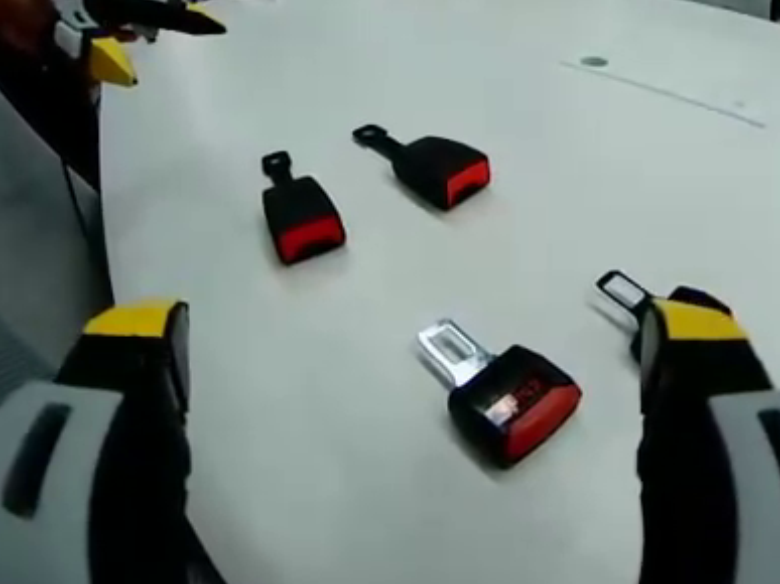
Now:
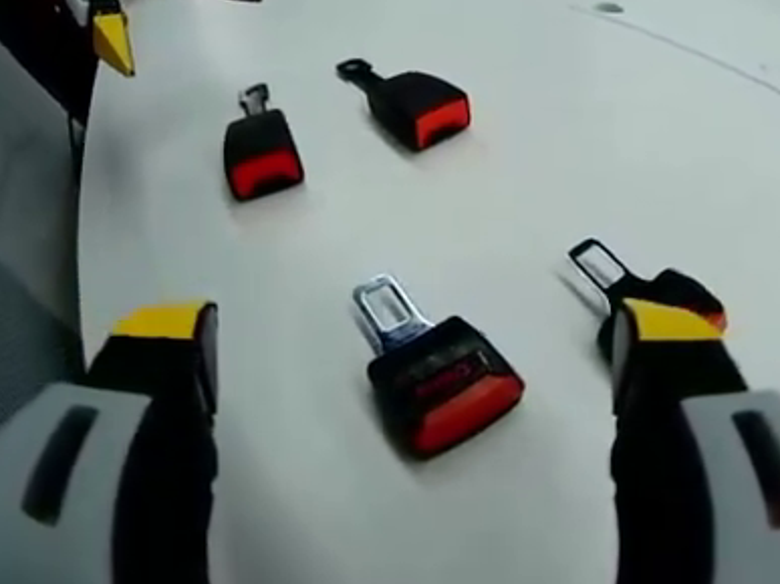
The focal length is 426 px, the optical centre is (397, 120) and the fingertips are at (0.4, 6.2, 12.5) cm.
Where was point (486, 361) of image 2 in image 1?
[550, 377]
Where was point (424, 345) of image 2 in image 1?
[493, 371]
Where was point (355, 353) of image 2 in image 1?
[426, 387]
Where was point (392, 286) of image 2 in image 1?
[452, 328]
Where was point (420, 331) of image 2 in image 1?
[487, 361]
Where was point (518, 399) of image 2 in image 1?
[577, 405]
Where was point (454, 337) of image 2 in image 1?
[518, 361]
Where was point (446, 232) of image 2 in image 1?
[486, 278]
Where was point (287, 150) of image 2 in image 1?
[331, 215]
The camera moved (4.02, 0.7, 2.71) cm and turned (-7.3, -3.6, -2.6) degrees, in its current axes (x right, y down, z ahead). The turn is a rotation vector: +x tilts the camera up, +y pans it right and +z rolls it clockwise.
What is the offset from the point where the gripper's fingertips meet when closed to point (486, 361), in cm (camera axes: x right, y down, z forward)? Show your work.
In image 1: (550, 377)
Lens distortion: too large to triangulate
Depth ~ 13.6 cm
Right of the camera ~ 3.3 cm
Down from the camera ~ 8.9 cm
Offset = (right, down, depth) - fingertips = (3.3, 8.9, 13.6) - (0.4, 6.2, 12.5) = (2.9, 2.7, 1.1) cm
Would closing now pinch that exact spot? no
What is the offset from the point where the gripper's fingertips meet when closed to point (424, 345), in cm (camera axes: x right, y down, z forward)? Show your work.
In image 1: (493, 371)
Lens distortion: too large to triangulate
Depth ~ 14.7 cm
Right of the camera ~ 1.0 cm
Down from the camera ~ 8.6 cm
Offset = (right, down, depth) - fingertips = (1.0, 8.6, 14.7) - (0.4, 6.2, 12.5) = (0.6, 2.4, 2.2) cm
Would closing now pinch that exact spot? no
